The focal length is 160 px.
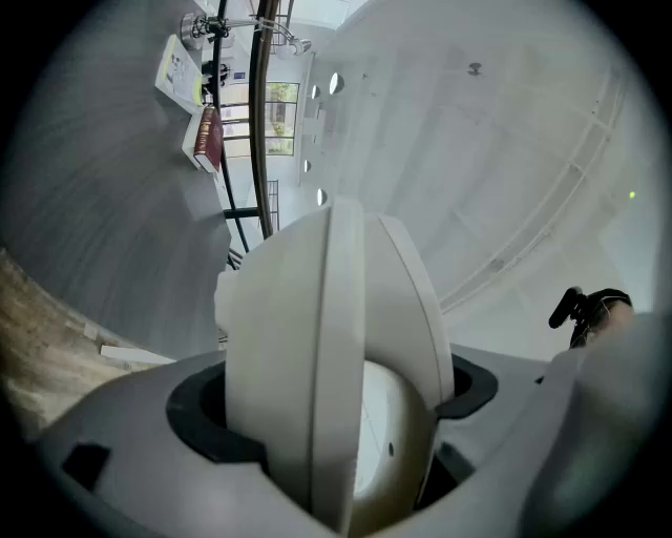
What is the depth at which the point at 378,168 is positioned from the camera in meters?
3.838

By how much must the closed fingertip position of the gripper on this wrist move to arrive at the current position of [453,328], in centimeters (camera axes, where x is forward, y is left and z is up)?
(218.3, -201.1, -101.2)

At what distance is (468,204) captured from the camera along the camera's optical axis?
1.957 meters

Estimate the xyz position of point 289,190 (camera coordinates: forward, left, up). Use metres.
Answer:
(6.645, 2.142, 3.469)

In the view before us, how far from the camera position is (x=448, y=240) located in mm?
2412

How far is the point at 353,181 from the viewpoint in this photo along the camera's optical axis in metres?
5.003

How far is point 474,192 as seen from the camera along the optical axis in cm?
183.3

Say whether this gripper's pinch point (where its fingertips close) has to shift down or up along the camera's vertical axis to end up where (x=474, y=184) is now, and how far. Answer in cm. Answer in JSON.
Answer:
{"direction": "up", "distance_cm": 131.0}

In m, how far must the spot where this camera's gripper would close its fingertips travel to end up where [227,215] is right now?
1.204

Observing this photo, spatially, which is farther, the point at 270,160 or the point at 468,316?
the point at 270,160

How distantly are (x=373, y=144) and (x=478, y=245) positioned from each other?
3771 millimetres

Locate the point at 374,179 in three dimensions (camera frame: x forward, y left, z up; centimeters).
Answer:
(409.0, -106.7, 248.7)

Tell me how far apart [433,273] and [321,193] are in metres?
3.776

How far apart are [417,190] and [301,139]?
5.774m

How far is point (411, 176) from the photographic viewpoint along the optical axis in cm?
298.1

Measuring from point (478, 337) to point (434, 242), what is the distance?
5.973ft

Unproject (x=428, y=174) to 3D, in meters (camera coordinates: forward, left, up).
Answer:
(2.561, -1.782, 1.780)

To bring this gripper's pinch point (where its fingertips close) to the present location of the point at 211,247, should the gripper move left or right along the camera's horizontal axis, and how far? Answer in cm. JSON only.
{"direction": "left", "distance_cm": 62.8}

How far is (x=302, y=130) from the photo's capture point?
523.8 cm

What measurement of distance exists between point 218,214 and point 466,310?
3.145 meters

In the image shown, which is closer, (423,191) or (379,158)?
(423,191)

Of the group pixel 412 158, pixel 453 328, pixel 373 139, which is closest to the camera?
pixel 453 328

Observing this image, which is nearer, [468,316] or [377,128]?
[468,316]

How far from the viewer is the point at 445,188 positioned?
2297 mm

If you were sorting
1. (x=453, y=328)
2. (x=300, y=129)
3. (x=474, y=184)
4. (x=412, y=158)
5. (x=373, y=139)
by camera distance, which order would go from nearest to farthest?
(x=474, y=184), (x=453, y=328), (x=412, y=158), (x=373, y=139), (x=300, y=129)

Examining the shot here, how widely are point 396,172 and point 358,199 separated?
179.3 centimetres

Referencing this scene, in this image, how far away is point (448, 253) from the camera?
2437 mm
